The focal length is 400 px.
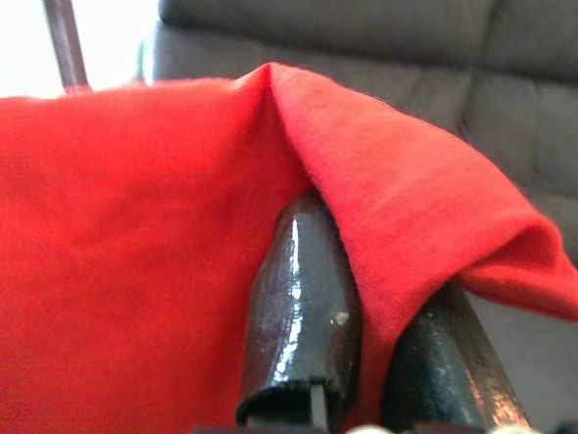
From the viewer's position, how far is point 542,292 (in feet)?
0.193

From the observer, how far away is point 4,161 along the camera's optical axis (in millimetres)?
85

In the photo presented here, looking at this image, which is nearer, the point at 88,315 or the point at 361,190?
the point at 361,190

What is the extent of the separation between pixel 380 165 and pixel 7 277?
0.079m

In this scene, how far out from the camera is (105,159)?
87 mm

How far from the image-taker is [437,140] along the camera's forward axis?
0.213 feet

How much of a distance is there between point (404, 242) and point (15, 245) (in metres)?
0.080

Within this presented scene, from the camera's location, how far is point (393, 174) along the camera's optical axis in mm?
61

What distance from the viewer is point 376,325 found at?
2.23 inches

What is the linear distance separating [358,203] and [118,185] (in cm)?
5.5

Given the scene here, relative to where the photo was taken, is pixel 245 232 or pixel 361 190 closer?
pixel 361 190

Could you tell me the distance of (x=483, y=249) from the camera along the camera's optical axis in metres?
0.055

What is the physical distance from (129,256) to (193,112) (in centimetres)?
3.5

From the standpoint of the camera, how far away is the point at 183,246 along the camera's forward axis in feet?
0.297

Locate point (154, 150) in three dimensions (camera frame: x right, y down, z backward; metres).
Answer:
(-0.030, -0.015, -0.088)

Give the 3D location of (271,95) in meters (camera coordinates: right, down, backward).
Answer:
(-0.004, -0.027, -0.089)

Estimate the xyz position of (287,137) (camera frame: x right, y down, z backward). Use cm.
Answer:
(0.0, -1.8, -9.0)

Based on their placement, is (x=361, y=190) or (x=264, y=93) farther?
(x=264, y=93)

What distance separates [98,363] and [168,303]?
18 millimetres

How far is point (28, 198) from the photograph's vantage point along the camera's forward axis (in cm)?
8.6

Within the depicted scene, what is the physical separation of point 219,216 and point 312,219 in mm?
32
